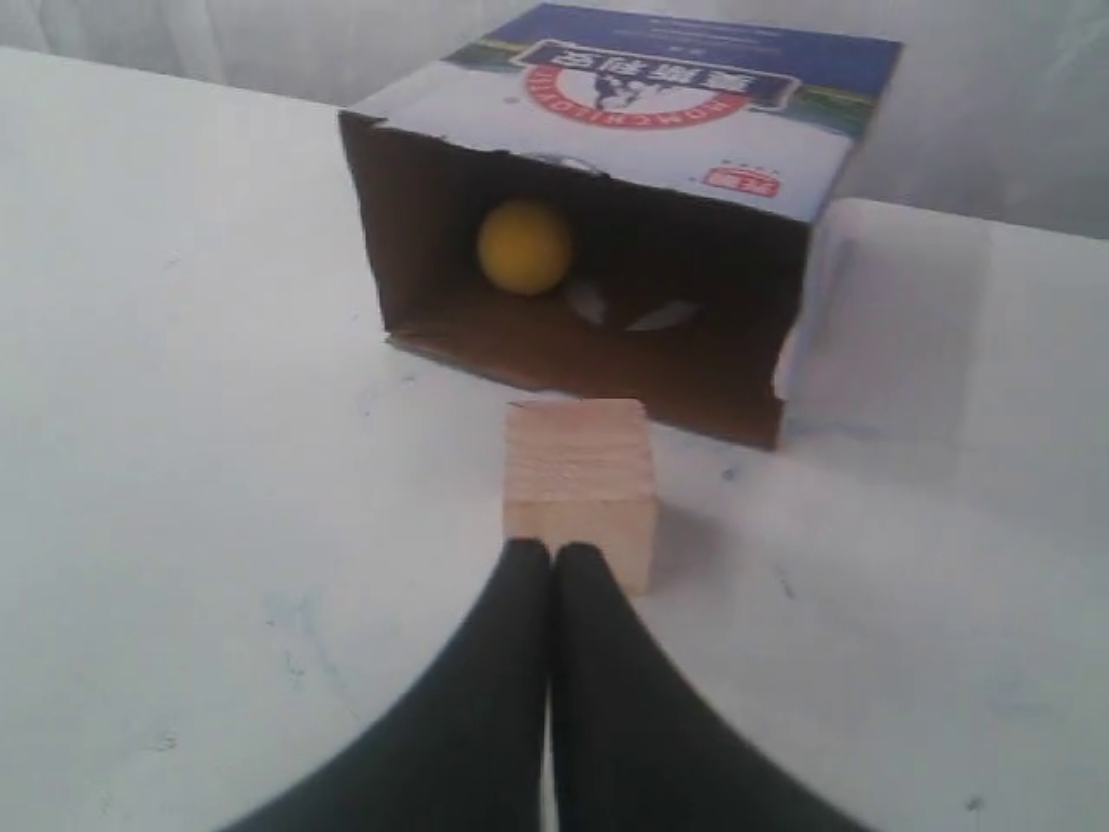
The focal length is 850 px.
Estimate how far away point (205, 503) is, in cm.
41.7
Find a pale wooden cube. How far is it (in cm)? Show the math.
Position in the image: (579, 467)
Endpoints: (505, 496), (655, 496)
Size in pixels = 655 - 505 = 150 px
True size ≈ 5.9 cm
Depth = focal length · true size / size in pixels = 850 · 5.9 / 150 = 33.4 cm
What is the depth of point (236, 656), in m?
0.35
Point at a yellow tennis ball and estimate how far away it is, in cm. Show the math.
Position in the image: (525, 241)
Endpoints: (518, 294), (531, 199)
Size in pixels = √((531 - 518)² + (294 - 199)²) = 96 px
True size ≈ 5.8 cm
Depth = focal length · true size / size in pixels = 850 · 5.8 / 96 = 51.4 cm
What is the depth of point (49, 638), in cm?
36.1
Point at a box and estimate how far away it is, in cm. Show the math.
Position in the image: (690, 143)
Endpoints: (340, 123), (807, 239)
Size in pixels = √((807 - 340)² + (239 - 123)²) = 481 px
True size ≈ 23.5 cm
Depth = focal length · true size / size in pixels = 850 · 23.5 / 481 = 41.5 cm
